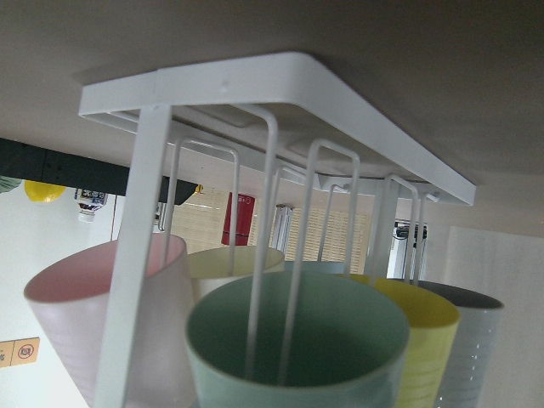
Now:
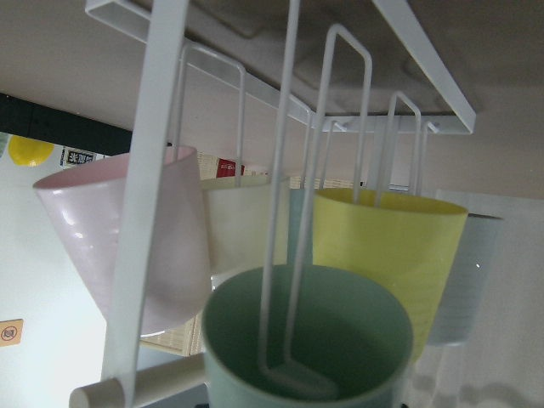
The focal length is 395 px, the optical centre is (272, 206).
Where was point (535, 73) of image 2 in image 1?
[529, 167]
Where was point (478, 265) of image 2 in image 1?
[474, 355]
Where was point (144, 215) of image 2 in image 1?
[124, 342]
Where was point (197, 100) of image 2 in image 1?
[200, 158]
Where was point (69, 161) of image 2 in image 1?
[83, 195]
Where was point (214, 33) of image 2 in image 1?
[207, 123]
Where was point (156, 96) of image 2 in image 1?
[137, 223]
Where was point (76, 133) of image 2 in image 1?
[87, 176]
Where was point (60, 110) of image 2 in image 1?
[72, 155]
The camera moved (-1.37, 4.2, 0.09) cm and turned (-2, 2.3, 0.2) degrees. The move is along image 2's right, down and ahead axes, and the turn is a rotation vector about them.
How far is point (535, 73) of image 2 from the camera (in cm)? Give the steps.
Same point in image 1: (529, 167)
Lens distortion: small
With the camera's turn undone = (529, 167) rotated by (2, -2.3, -0.2) degrees = (508, 153)
Disparity in y = 153 − 73 = 80 px
Pixels from centre = 153 − 206 = -53 px
Depth = (focal length × move down − pixels from centre × move ahead) / disparity = (395 × 4.2 − (-53) × 0.09) / 80 = (1659 − (-4.77)) / 80 = 1663.77 / 80 = 20.8 cm
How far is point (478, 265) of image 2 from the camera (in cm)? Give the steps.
Same point in image 1: (474, 355)
Lens distortion: small
With the camera's turn undone = (474, 355) rotated by (2, -2.3, -0.2) degrees = (453, 336)
Disparity in y = 336 − 265 = 71 px
Pixels from centre = 336 − 206 = 130 px
Depth = (focal length × move down − pixels from centre × move ahead) / disparity = (395 × 4.2 − 130 × 0.09) / 71 = (1659 − 11.7) / 71 = 1647.3 / 71 = 23.2 cm
